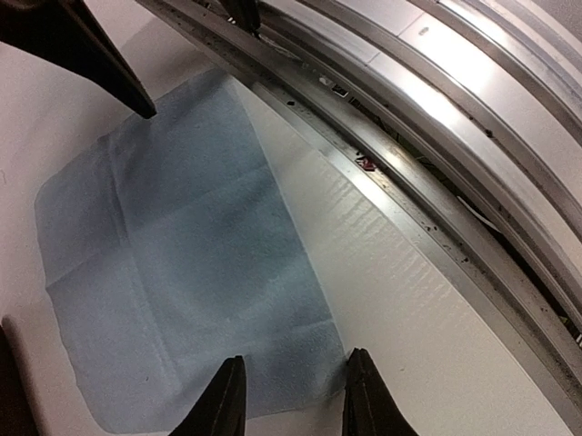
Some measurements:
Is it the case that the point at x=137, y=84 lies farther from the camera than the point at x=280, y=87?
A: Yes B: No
B
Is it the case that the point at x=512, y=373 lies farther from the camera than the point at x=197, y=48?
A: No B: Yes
A
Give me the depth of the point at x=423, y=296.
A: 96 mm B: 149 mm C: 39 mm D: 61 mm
A
